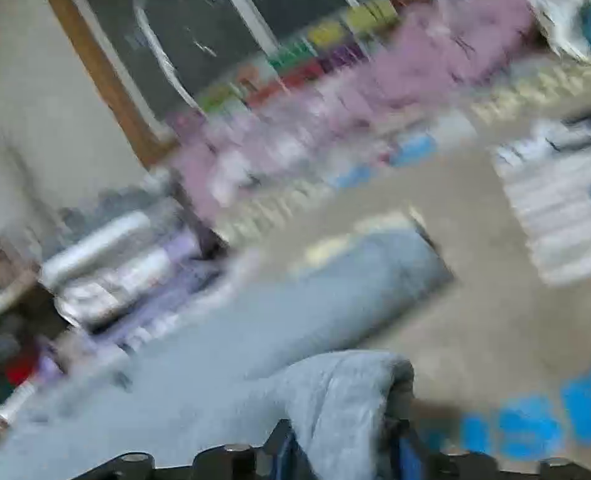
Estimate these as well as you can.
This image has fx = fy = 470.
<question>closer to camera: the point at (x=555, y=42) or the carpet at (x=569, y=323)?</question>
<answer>The carpet at (x=569, y=323).</answer>
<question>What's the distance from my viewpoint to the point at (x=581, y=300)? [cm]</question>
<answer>Approximately 18.3 centimeters.</answer>
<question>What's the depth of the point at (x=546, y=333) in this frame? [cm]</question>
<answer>Approximately 17.8 centimeters.</answer>
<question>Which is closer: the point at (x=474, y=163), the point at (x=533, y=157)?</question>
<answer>The point at (x=533, y=157).</answer>
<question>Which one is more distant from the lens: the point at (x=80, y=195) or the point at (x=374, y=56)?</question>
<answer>The point at (x=80, y=195).</answer>
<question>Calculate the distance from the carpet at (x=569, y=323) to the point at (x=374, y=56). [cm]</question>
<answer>Approximately 159.8 centimeters.</answer>
